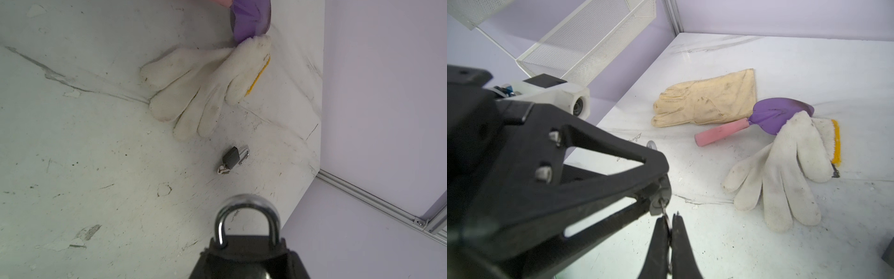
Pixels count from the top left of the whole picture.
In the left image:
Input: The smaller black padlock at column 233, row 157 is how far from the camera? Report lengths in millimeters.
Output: 366
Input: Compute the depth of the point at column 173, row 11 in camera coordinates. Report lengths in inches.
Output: 9
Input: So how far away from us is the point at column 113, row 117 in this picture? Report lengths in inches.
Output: 9
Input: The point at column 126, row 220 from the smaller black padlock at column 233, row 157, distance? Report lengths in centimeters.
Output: 17
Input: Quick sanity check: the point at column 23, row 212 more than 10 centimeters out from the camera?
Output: Yes.
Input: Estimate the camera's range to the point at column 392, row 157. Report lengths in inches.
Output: 22
